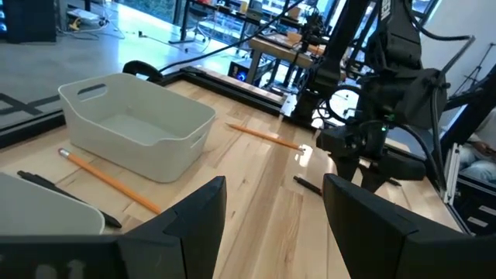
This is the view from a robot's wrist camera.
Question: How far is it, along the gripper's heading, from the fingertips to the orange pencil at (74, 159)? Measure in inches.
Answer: 8.5 inches

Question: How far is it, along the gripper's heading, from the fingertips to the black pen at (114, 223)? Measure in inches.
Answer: 5.2 inches

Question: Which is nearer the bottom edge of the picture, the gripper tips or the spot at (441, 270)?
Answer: the spot at (441, 270)

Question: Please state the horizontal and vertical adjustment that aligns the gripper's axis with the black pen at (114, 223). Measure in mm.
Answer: left by 161 millimetres, then down by 123 millimetres

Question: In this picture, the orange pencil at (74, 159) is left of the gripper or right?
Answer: left

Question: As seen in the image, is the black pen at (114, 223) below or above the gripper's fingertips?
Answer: below

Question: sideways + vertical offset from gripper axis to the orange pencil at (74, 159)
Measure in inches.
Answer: left by 9.9 inches, then down by 3.3 inches

